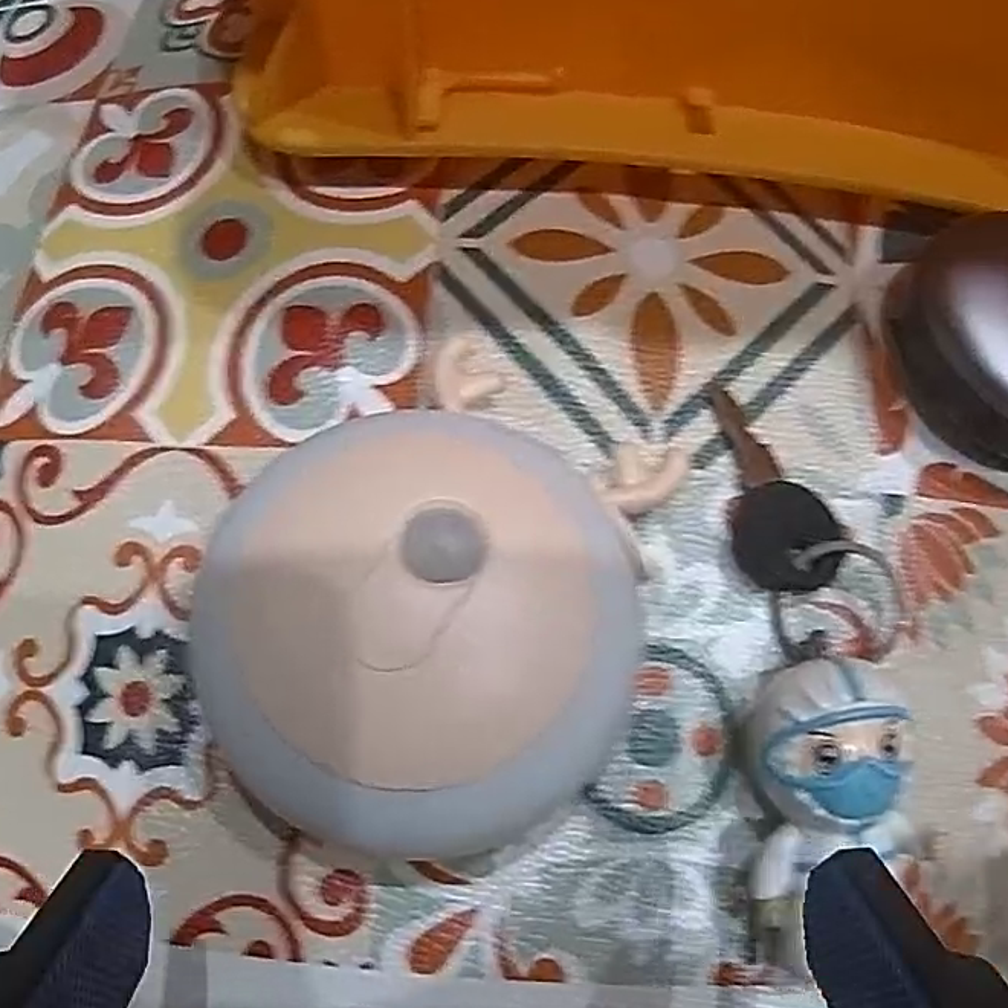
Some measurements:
### the round reindeer-faced light at 413,657 how wide
I'd say 69 millimetres.

